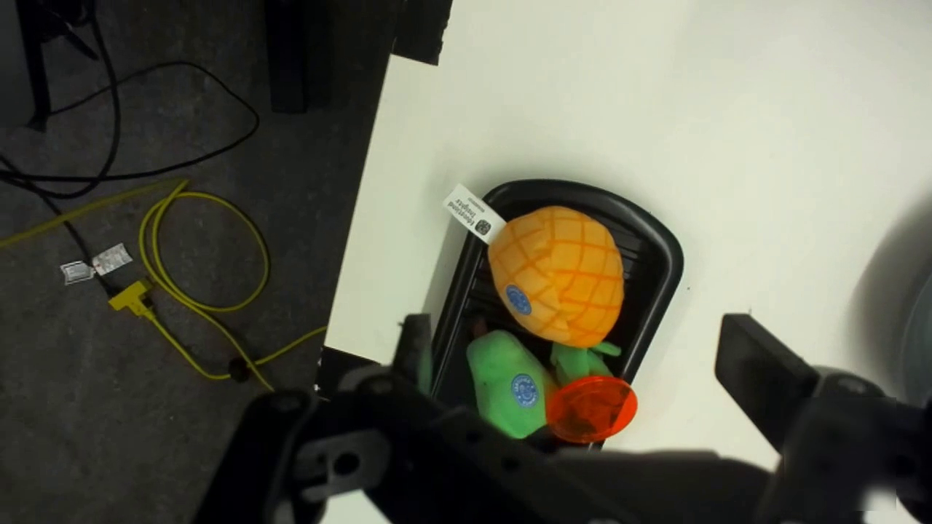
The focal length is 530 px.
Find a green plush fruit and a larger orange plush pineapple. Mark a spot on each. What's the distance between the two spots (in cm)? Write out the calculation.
Green plush fruit: at (507, 382), depth ≈ 38.1 cm
Larger orange plush pineapple: at (561, 276), depth ≈ 31.6 cm
Difference across the image ≈ 8.2 cm
Depth difference = 38.1 − 31.6 = 6.5 cm
Distance = √(difference across the image² + depth difference²) = √(8.2² + 6.5²) = 10.5 cm
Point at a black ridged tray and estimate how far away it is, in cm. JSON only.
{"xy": [665, 255], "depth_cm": 37.2}
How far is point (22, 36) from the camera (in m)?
0.36
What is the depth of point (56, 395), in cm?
139.7
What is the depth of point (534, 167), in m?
0.39
